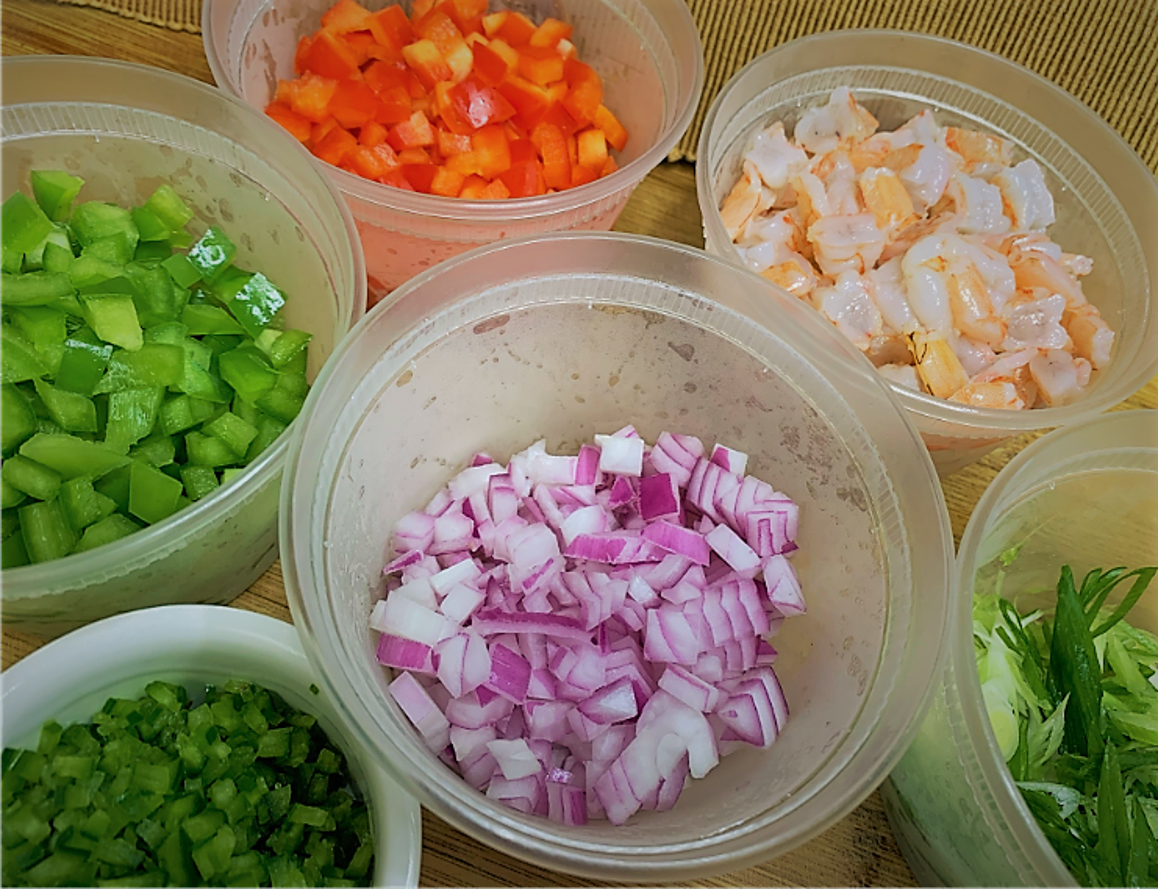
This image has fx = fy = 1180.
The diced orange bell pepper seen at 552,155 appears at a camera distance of 0.26 metres.
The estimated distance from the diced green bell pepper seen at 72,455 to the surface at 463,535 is 0.07 metres.
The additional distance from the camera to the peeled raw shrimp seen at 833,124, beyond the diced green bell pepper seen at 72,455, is 0.08 metres.
